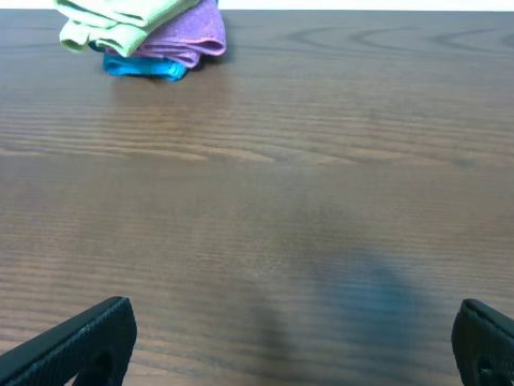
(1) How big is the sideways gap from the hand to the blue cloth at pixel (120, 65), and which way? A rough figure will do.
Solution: 8 inches left, more or less.
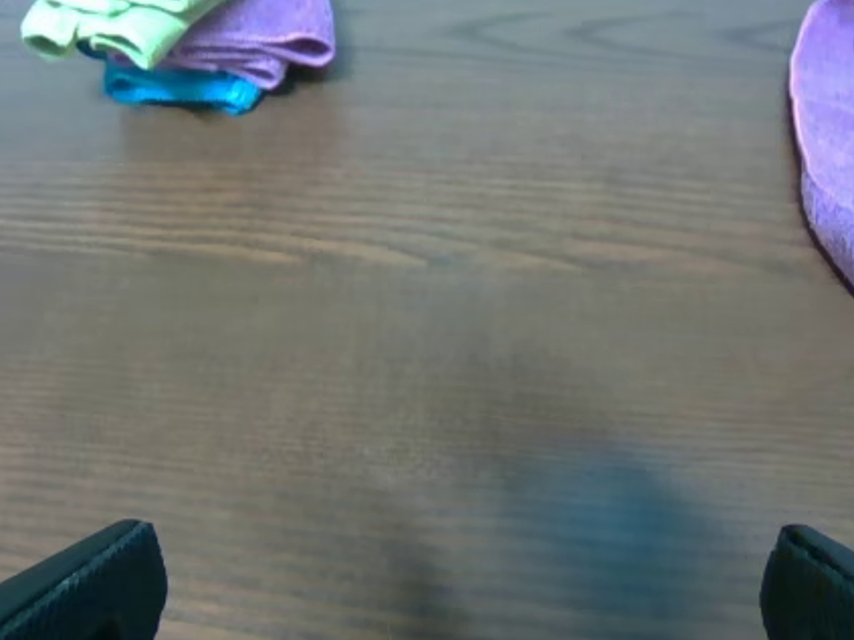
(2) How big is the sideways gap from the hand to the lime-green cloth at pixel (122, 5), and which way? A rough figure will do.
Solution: 7 inches left, more or less.
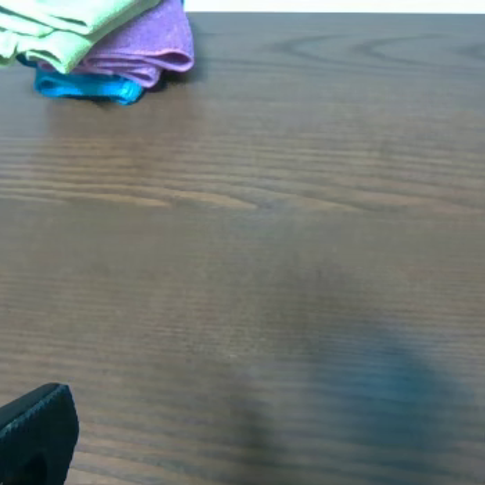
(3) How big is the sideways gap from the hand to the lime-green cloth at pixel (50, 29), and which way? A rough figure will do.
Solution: 7 inches left, more or less.
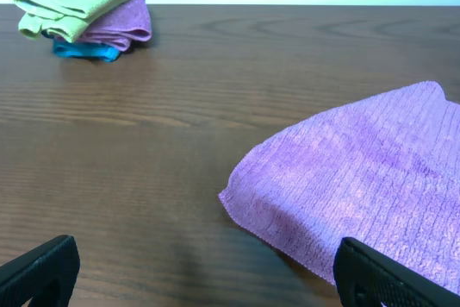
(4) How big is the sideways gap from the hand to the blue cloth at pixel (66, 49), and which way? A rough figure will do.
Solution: 8 inches left, more or less.
